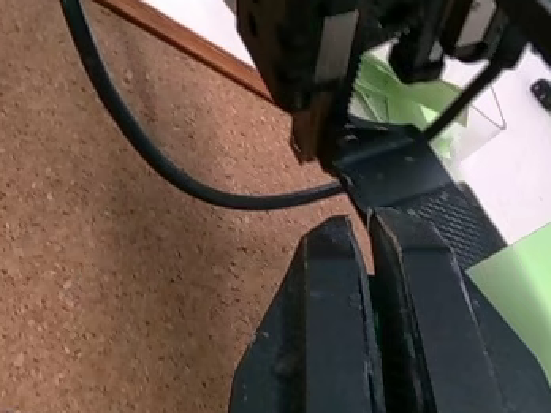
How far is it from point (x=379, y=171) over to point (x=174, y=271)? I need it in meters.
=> 0.076 meters
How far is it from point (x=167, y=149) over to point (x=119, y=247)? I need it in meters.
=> 0.056 meters
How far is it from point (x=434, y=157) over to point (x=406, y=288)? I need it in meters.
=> 0.114 meters
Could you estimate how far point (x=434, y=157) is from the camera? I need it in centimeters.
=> 18.0 centimeters
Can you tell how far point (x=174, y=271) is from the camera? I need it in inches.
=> 8.3 inches
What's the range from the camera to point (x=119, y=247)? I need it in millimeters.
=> 201 millimeters
